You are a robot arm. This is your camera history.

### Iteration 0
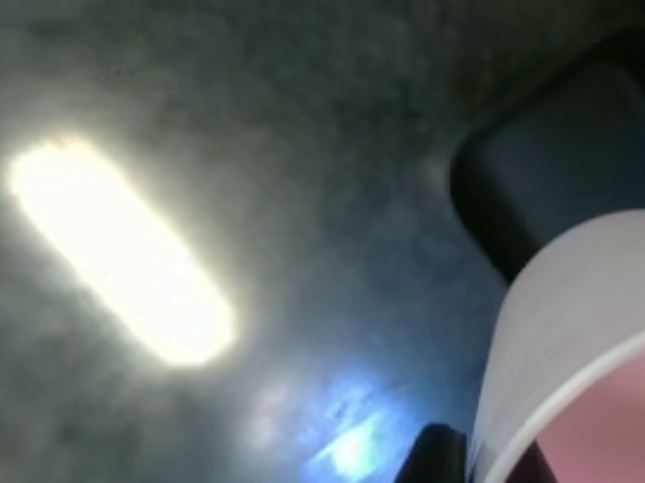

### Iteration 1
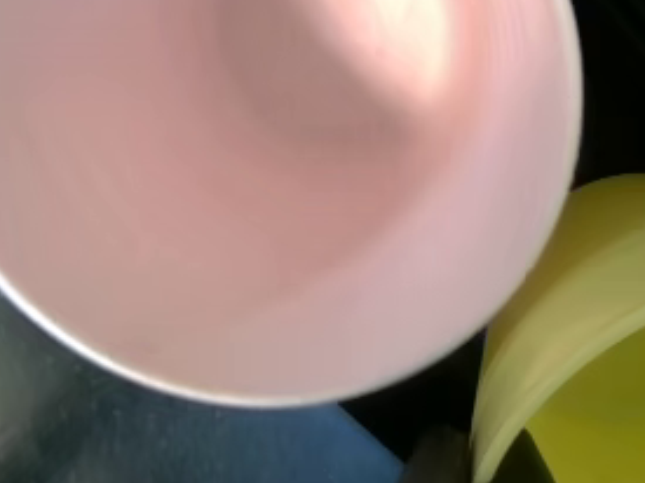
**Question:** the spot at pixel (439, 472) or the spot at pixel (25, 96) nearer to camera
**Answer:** the spot at pixel (439, 472)

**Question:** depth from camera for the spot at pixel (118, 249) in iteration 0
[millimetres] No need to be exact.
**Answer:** 277 millimeters

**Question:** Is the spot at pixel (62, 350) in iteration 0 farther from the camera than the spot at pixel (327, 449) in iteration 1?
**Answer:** yes

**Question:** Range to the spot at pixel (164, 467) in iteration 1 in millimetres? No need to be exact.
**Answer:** 207 millimeters

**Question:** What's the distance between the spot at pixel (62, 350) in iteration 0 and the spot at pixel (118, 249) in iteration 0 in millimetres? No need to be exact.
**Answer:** 41 millimeters

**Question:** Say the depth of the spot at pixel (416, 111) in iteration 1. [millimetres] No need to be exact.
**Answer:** 143 millimeters

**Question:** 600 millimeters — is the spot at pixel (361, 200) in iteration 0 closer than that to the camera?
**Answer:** yes

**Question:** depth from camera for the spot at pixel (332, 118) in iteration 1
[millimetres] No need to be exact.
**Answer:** 145 millimeters

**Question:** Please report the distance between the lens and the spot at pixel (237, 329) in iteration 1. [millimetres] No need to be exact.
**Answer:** 107 millimeters

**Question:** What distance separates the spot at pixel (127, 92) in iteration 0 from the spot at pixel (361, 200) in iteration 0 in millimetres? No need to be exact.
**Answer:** 87 millimeters

